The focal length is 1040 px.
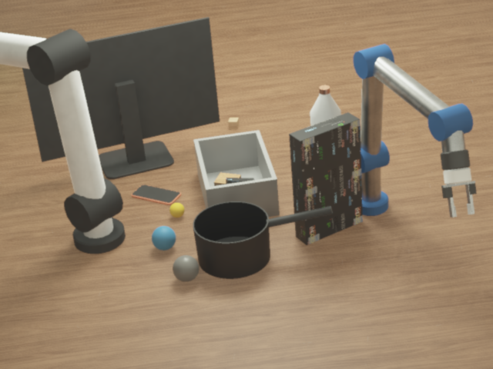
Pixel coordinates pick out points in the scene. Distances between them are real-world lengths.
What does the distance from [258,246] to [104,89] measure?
2.560ft

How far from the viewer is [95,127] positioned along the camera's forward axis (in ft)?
10.392

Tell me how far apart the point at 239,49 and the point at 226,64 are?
0.135 metres

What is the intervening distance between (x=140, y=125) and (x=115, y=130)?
0.081m

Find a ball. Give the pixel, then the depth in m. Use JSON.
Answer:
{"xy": [186, 268], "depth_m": 2.654}

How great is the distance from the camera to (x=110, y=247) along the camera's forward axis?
9.308 ft

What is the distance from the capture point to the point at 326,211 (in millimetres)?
2680

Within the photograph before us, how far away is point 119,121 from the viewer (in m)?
3.185

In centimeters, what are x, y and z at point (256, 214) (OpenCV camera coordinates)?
(2.6, 8.0, 278.7)

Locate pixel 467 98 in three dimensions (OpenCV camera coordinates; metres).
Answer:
(0.738, -0.287, 3.461)

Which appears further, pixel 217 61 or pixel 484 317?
pixel 217 61

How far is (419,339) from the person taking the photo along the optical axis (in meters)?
2.428

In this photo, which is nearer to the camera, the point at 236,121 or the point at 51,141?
the point at 51,141

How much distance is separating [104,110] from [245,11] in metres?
1.319

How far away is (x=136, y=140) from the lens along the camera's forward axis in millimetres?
3205

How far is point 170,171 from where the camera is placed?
3201mm

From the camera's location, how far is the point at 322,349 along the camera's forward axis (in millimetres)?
2425

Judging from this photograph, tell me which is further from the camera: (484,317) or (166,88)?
(166,88)
